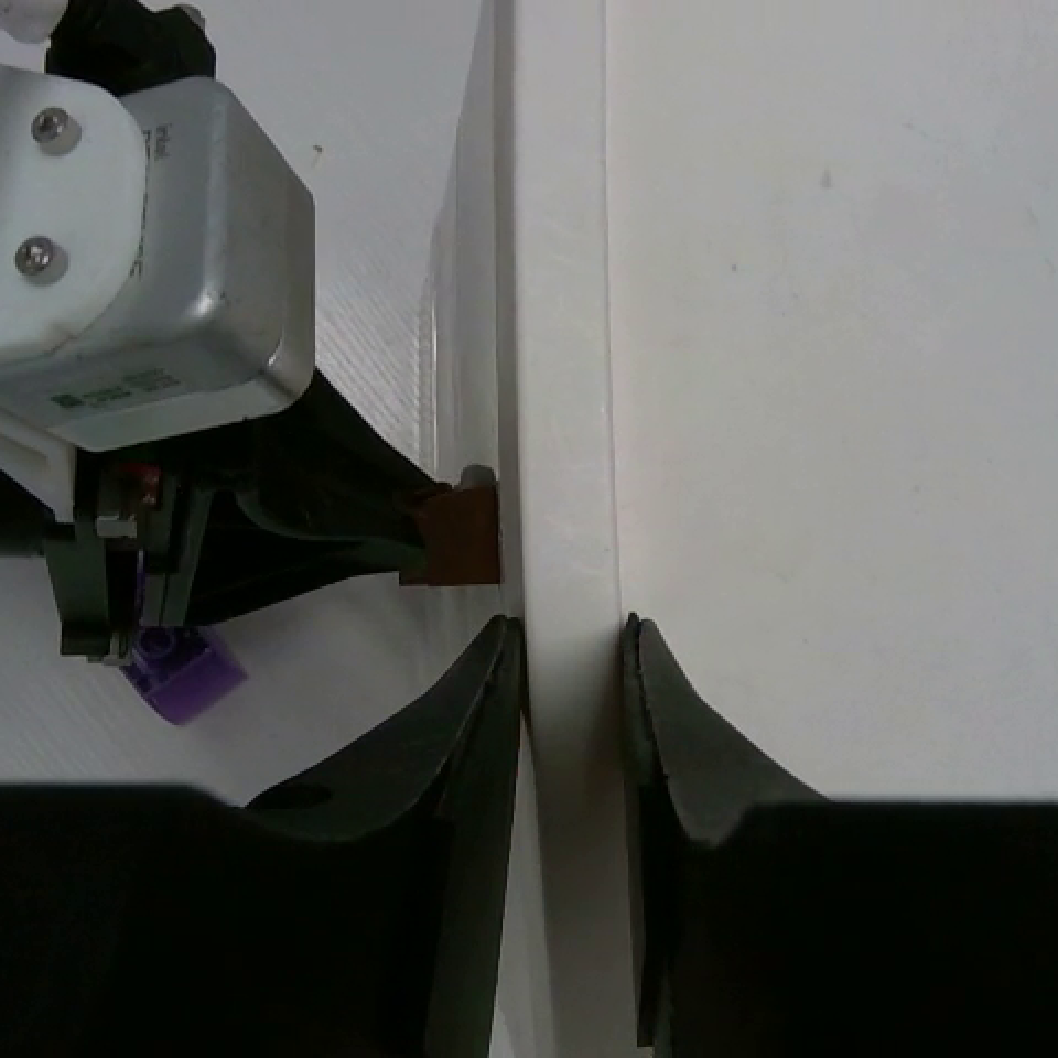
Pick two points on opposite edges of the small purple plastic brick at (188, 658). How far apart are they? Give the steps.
Real size ≈ 3.4 cm
Endpoints: (142, 694), (218, 637)
Apparent size = √((218 − 142)² + (694 − 637)²) = 95 px
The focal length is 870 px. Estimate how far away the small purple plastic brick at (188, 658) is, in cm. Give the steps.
Distance = focal length × real size ÷ apparent size = 870 × 3.4 ÷ 95 = 31.1 cm
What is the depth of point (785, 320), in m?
0.183
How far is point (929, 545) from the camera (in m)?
0.188
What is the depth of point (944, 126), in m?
0.198
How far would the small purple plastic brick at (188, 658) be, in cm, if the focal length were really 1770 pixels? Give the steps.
Distance = focal length × real size ÷ apparent size = 1770 × 3.4 ÷ 95 = 63.3 cm
